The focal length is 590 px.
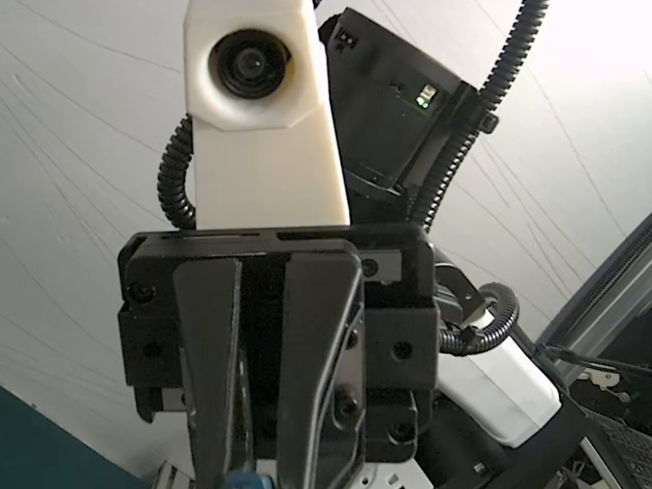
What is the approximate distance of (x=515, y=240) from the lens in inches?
28.81

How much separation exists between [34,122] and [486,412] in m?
0.56

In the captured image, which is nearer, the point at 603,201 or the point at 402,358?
the point at 402,358

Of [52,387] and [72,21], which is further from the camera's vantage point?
[52,387]

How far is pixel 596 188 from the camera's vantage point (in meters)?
0.72

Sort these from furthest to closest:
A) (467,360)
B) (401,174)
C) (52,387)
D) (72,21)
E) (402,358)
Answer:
(52,387), (72,21), (467,360), (401,174), (402,358)

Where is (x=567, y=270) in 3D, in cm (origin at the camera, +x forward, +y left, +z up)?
(74.7, -26.6, -2.5)

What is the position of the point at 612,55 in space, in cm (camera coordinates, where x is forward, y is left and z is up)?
(67.9, -29.0, 18.7)

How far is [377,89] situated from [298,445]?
0.15 metres

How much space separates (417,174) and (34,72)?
557 mm

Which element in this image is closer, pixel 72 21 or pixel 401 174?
pixel 401 174

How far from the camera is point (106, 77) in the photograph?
0.65 meters

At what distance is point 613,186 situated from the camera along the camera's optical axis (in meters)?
0.72

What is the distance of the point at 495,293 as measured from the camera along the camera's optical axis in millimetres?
402

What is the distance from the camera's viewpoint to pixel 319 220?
0.19 m

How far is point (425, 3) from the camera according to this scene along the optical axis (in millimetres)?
651

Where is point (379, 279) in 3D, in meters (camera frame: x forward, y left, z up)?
(0.193, -0.015, -0.010)

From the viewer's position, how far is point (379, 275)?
19.3 cm

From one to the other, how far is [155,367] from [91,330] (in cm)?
59.6

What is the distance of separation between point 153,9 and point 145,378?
54.0 centimetres

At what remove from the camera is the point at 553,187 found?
717 millimetres

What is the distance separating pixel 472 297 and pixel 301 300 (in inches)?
7.45

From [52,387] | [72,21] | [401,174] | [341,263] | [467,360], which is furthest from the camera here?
[52,387]
